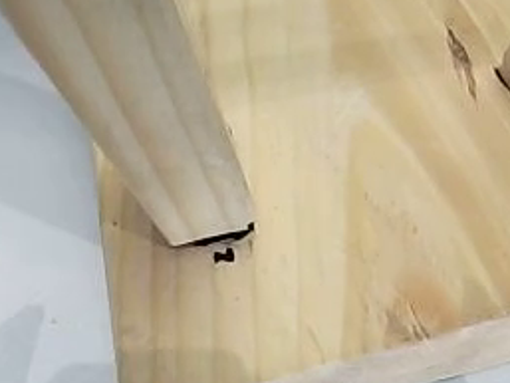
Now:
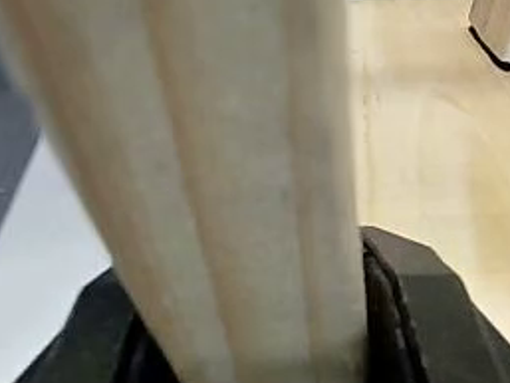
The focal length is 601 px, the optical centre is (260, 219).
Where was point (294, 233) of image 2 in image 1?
moved
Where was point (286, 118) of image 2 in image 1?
moved
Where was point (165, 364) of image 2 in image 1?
on the gripper
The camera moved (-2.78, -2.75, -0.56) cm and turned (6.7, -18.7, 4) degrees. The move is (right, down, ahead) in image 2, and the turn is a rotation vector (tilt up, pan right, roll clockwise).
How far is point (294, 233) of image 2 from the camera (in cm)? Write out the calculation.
In image 1: it moved, so can't triangulate
Estimated depth ≈ 5.7 cm
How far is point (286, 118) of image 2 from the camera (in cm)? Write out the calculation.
In image 1: it moved, so can't triangulate
Estimated depth ≈ 5.1 cm
